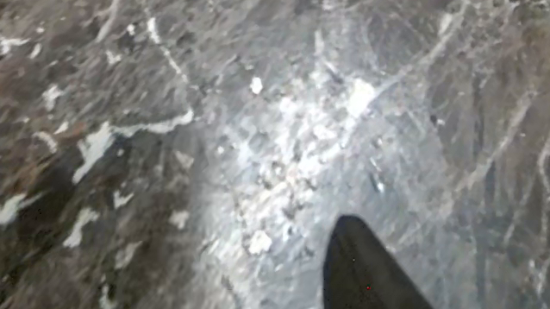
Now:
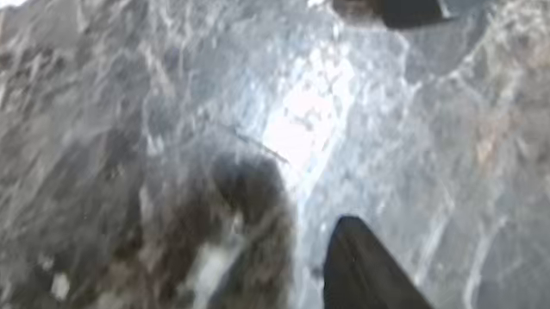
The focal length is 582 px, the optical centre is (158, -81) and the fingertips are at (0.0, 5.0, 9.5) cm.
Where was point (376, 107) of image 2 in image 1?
[485, 11]
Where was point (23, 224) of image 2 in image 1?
[235, 36]
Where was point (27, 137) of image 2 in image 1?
out of view
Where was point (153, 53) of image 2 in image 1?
out of view
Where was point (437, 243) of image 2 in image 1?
[522, 118]
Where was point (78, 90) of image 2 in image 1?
out of view
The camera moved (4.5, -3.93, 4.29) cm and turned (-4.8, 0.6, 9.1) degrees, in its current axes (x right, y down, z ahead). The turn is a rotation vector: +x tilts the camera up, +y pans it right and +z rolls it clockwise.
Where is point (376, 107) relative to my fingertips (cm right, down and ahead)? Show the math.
Same point in image 1: (485, 11)
Lens distortion: small
With the camera's turn undone = (485, 11) rotated by (4.8, -0.6, -9.1) degrees = (482, -90)
Disparity in y = -90 − 107 = -197 px
Pixels from centre = -90 − (-81) = -9 px
Depth = (focal length × move down − pixels from centre × move ahead) ÷ disparity = (582 × (-3.93) − (-9) × 4.29) ÷ (-197) = (-2287.26 − (-38.61)) ÷ (-197) = -2248.65 ÷ (-197) = 11.4 cm
Right of the camera ≈ 4.3 cm
Down from the camera ≈ 3.4 cm
Offset = (right, down, depth) − fingertips = (4.3, 3.4, 11.4) − (0.0, 5.0, 9.5) = (4.3, -1.6, 1.9) cm
If I closed now, would that point be between the fingertips? no
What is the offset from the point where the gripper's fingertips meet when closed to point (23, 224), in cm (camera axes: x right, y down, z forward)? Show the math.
Same point in image 1: (235, 36)
Lens distortion: small
With the camera's turn undone = (235, 36) rotated by (4.8, -0.6, -9.1) degrees = (241, -27)
Disparity in y = -27 − 224 = -251 px
Pixels from centre = -27 − (-81) = 54 px
Depth = (focal length × move down − pixels from centre × move ahead) ÷ disparity = (582 × (-3.93) − 54 × 4.29) ÷ (-251) = (-2287.26 − 231.66) ÷ (-251) = -2518.92 ÷ (-251) = 10.0 cm
Right of the camera ≈ -2.3 cm
Down from the camera ≈ 4.9 cm
Offset = (right, down, depth) − fingertips = (-2.3, 4.9, 10.0) − (0.0, 5.0, 9.5) = (-2.3, -0.1, 0.5) cm
If I closed now, would that point be between the fingertips? maybe
